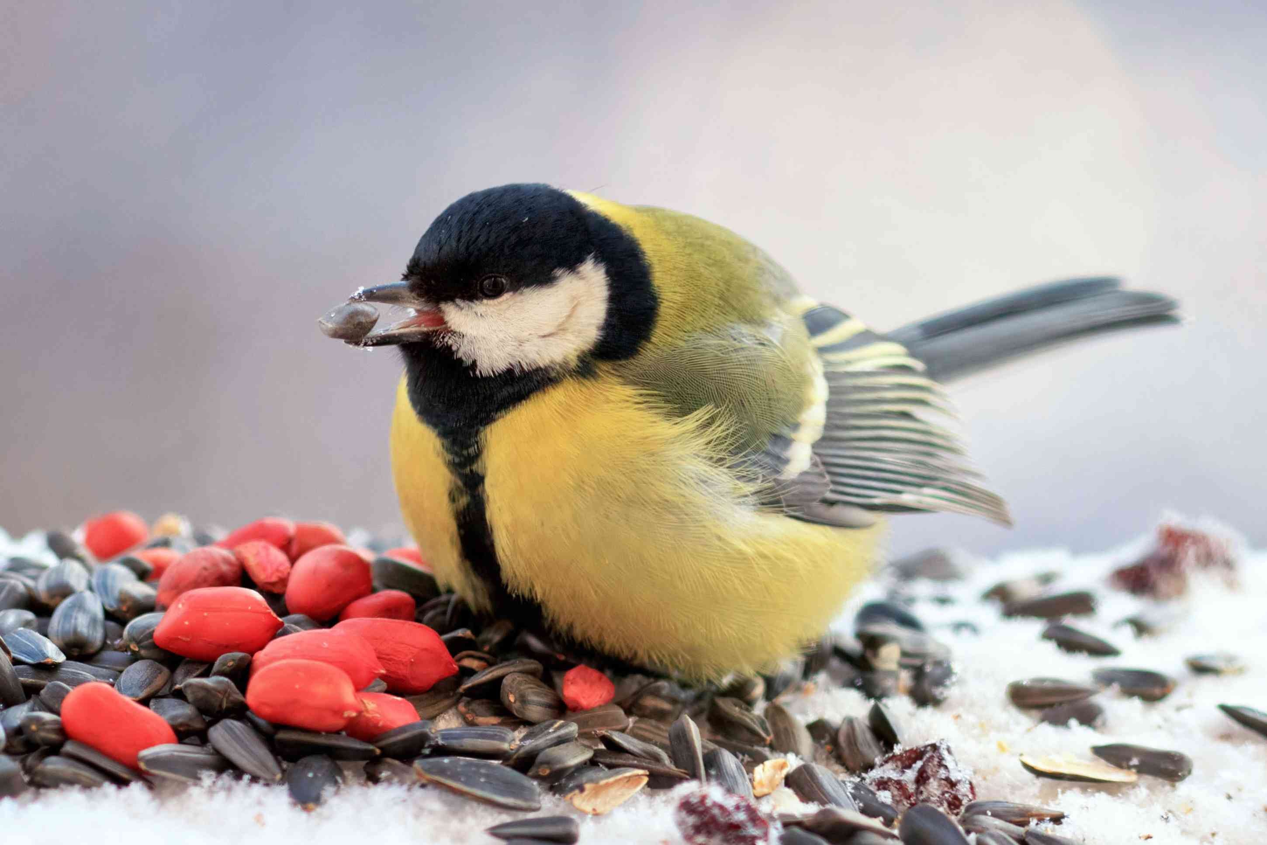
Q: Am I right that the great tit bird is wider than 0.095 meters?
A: no
